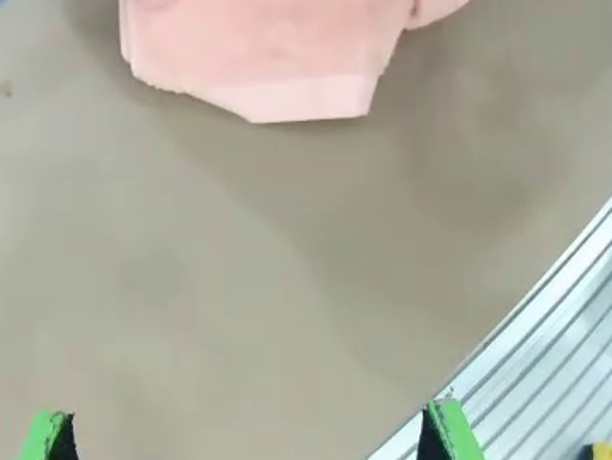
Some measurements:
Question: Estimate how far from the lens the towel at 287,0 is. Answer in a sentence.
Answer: The depth of the towel at 287,0 is 0.573m.

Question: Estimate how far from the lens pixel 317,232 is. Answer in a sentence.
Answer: The depth of pixel 317,232 is 0.568m.

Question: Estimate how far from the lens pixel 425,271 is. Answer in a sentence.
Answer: The depth of pixel 425,271 is 0.573m.

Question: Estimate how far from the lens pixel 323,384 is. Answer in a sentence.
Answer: The depth of pixel 323,384 is 0.534m.

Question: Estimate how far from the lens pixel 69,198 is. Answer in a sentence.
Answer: The depth of pixel 69,198 is 0.545m.

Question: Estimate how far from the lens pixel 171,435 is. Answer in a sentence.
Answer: The depth of pixel 171,435 is 0.504m.

